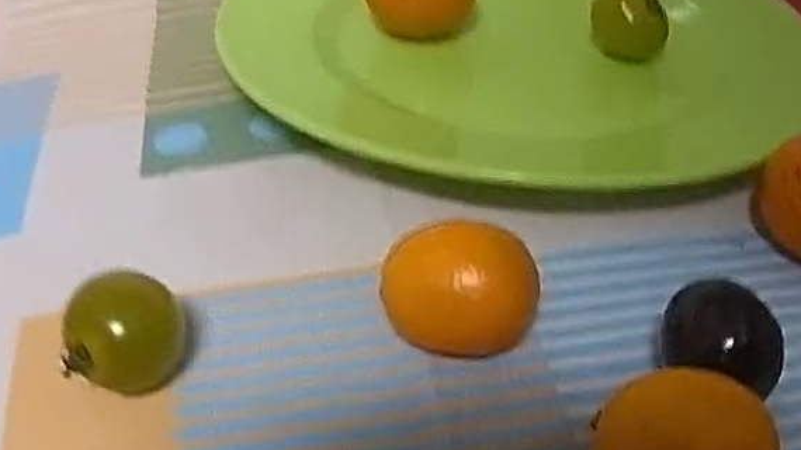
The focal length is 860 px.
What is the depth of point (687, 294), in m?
0.180
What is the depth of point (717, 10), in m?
0.310
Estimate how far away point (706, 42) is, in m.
0.299
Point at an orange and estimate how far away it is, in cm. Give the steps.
Position in the image: (456, 283)
Opposite edges: (380, 288), (538, 288)
Apparent span = 538 - 380 = 158 px
Physical span ≈ 3.5 cm
Depth = focal length × physical span / apparent span = 860 × 3.5 / 158 = 19.1 cm
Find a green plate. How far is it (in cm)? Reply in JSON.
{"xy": [517, 99], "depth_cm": 27.4}
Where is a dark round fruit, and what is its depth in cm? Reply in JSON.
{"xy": [720, 328], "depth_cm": 17.3}
